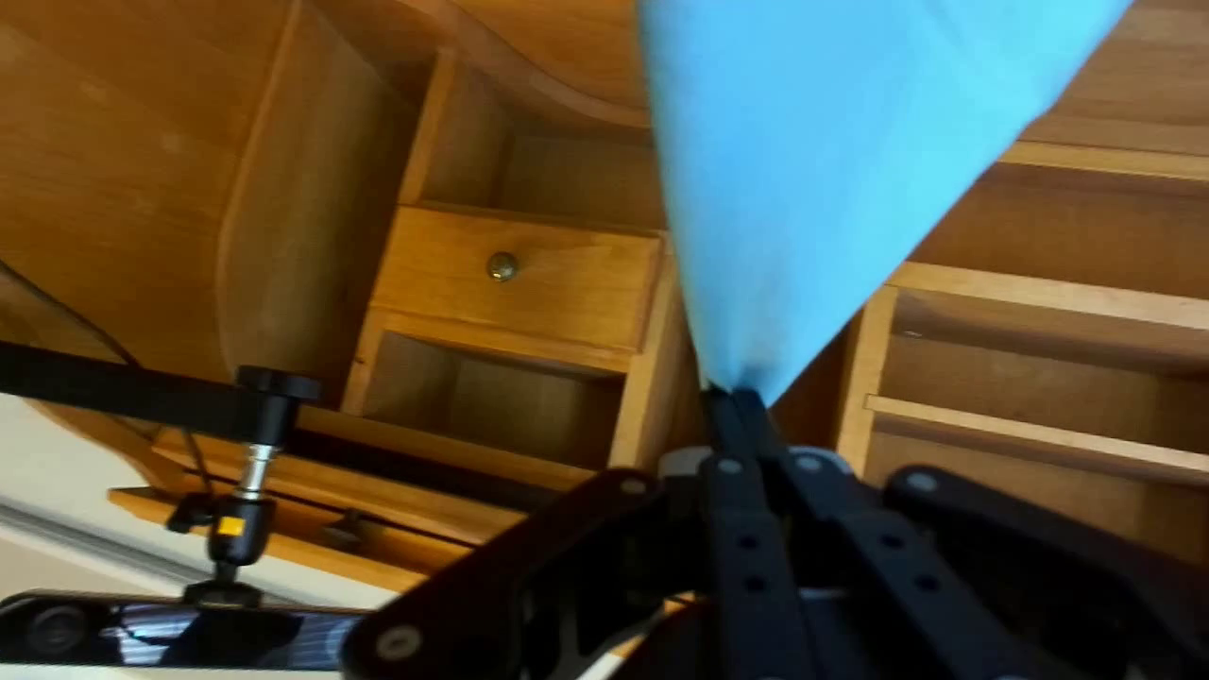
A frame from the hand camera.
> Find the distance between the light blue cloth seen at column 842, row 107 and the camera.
Depth: 14 centimeters.
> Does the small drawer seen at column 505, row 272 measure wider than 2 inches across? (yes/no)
yes
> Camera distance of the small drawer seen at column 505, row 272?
It's about 47 centimeters away.
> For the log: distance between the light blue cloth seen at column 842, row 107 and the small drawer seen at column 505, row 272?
That's roughly 35 centimeters.
